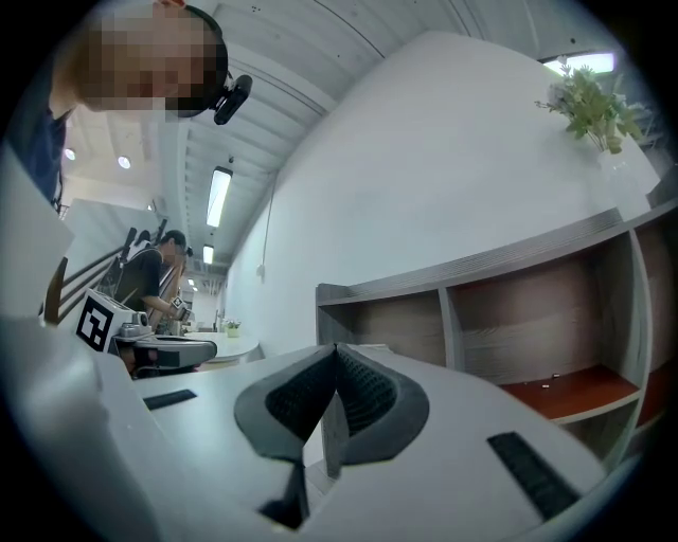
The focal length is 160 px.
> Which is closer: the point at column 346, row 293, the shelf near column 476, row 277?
The shelf near column 476, row 277.
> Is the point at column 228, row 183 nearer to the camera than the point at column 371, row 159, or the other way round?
The point at column 371, row 159.
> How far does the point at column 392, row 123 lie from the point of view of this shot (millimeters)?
490mm.
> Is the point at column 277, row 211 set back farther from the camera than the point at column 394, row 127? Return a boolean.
True
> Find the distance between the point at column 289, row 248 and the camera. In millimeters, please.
959mm.
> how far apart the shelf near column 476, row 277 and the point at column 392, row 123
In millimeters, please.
668mm.
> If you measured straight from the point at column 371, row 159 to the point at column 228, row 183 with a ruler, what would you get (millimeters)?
1613mm.
